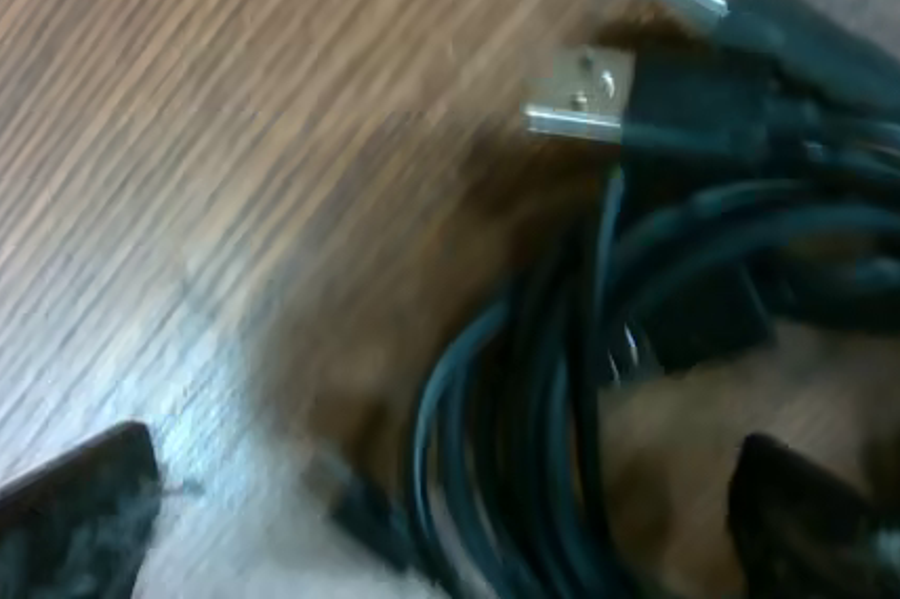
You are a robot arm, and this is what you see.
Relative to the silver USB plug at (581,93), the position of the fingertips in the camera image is lower.
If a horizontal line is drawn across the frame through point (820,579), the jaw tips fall above it.
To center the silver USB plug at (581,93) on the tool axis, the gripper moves 21 mm to the right and 43 mm up.
